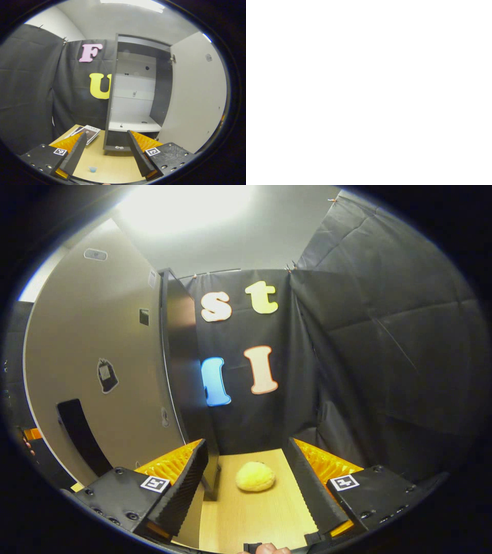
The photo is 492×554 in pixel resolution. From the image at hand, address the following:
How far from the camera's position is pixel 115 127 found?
1.512 feet

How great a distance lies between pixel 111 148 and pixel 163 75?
736mm

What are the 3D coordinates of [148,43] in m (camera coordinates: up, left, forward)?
(0.348, -0.184, 0.423)

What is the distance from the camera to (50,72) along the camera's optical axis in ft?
2.300

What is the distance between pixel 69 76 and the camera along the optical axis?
2.798ft

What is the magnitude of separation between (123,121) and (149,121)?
0.216m

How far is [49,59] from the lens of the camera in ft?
2.044

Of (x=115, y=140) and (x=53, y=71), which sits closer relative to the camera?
(x=115, y=140)

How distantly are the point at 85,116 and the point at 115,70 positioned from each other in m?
0.780

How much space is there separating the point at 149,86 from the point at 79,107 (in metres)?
0.824

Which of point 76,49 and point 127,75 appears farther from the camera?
point 76,49

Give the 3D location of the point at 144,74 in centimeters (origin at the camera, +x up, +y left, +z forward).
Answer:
(18.4, -20.5, 73.7)

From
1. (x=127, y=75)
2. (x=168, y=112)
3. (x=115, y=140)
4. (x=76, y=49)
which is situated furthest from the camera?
(x=76, y=49)

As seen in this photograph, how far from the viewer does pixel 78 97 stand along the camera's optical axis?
86.8 centimetres

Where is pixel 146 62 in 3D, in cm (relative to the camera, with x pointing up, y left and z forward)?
(33.0, -23.9, 73.5)

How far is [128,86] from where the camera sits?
2.390 feet

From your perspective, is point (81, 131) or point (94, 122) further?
point (94, 122)

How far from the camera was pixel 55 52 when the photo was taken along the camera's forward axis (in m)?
0.706

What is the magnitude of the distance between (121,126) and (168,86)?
43.7 centimetres

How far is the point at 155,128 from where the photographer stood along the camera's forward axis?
0.482 m

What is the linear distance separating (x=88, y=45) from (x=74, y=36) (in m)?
1.252

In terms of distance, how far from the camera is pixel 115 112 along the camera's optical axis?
28.80 inches

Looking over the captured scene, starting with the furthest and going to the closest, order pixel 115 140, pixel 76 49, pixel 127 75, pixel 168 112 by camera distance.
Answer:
1. pixel 76 49
2. pixel 127 75
3. pixel 115 140
4. pixel 168 112
